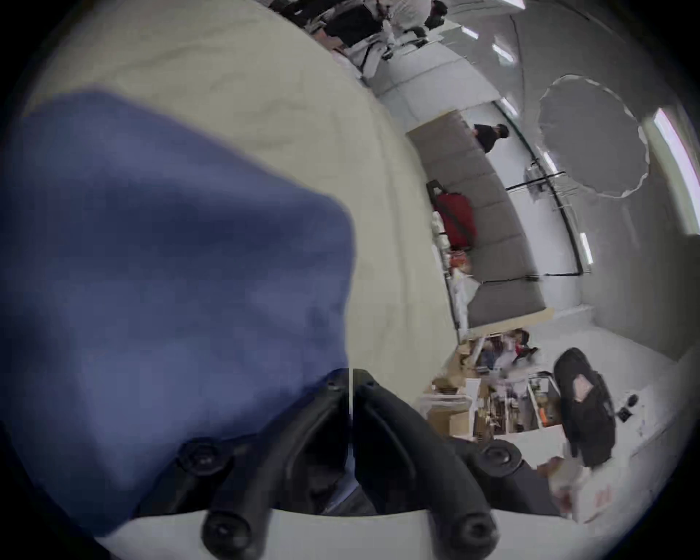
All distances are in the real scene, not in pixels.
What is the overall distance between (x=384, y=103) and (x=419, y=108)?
586mm

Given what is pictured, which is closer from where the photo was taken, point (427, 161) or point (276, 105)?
point (276, 105)

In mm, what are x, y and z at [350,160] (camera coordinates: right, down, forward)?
(1, -162, 250)

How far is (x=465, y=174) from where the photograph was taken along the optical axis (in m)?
0.783

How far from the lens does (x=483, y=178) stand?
73.5 centimetres

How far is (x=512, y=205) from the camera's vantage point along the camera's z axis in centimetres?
67.3

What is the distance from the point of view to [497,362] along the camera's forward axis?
2760 mm

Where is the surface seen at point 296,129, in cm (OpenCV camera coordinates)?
(-5.5, -15.4, 17.0)

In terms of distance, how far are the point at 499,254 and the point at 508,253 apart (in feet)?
0.140

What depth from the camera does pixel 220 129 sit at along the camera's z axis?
99 mm

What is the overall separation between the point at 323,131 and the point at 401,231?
19.9 cm

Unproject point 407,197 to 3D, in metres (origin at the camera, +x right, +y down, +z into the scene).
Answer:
(0.133, -0.193, 0.447)

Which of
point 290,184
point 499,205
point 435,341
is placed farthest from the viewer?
point 499,205

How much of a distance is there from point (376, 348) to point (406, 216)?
0.945 feet

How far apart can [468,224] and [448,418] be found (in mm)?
1368

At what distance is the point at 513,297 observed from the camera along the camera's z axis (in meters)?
0.656

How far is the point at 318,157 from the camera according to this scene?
188 mm

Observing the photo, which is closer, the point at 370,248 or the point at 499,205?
the point at 370,248

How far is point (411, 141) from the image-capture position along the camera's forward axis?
0.969 m

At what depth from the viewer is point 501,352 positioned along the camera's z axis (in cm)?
275.3

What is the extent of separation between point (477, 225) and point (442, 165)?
35.8 cm

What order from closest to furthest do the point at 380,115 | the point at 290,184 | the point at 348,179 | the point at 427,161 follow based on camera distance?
the point at 290,184, the point at 348,179, the point at 380,115, the point at 427,161

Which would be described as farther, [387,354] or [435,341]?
[435,341]
